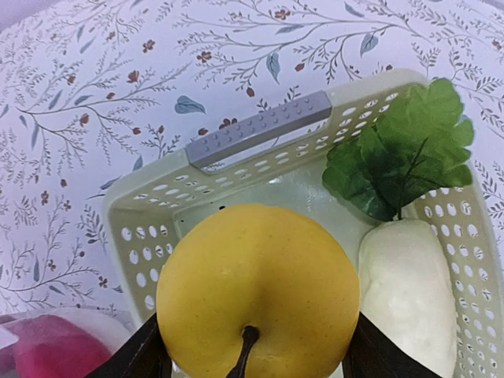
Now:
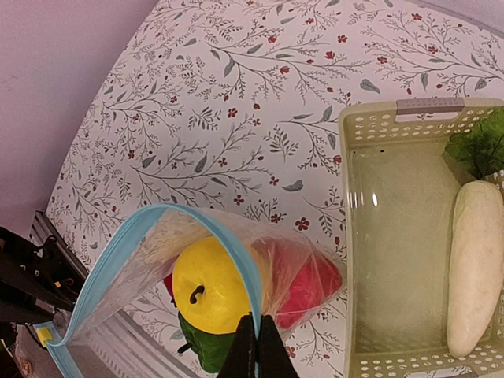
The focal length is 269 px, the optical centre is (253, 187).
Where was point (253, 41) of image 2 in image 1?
[54, 89]
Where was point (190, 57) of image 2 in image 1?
[4, 131]
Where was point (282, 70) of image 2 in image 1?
[81, 121]
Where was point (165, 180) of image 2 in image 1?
[18, 293]
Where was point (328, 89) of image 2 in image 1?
[134, 130]
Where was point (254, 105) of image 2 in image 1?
[61, 182]
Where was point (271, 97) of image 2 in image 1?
[75, 164]
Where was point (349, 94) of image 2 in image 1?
[161, 128]
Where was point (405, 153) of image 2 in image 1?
[258, 200]
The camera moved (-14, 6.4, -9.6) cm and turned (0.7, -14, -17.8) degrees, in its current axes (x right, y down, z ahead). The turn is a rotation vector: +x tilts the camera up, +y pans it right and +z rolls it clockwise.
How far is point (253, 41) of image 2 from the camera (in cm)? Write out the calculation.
Match in image 1: (54, 89)
Lens distortion: too large to triangulate
Depth by eye ≈ 41.9 cm
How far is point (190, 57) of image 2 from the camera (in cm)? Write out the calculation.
Match in image 1: (4, 131)
Lens distortion: too large to triangulate
Depth by eye ≈ 46.2 cm
